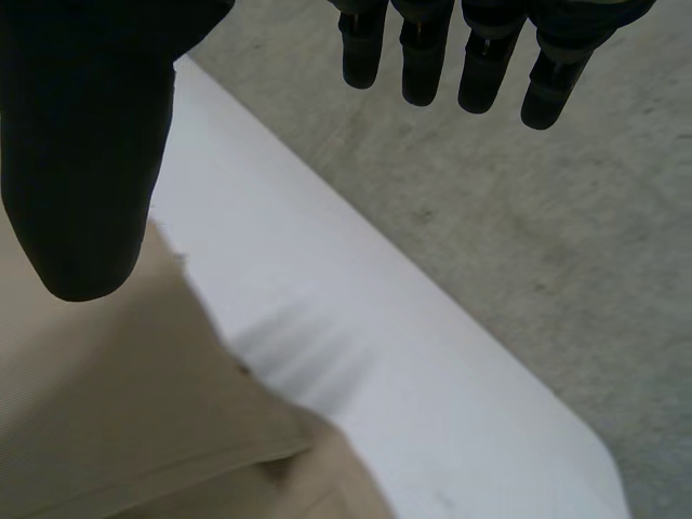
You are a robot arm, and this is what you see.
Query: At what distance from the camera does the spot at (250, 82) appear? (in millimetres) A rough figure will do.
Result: roughly 773 millimetres
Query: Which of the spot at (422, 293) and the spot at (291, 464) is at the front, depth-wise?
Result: the spot at (291, 464)
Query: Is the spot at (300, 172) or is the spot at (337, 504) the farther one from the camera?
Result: the spot at (300, 172)
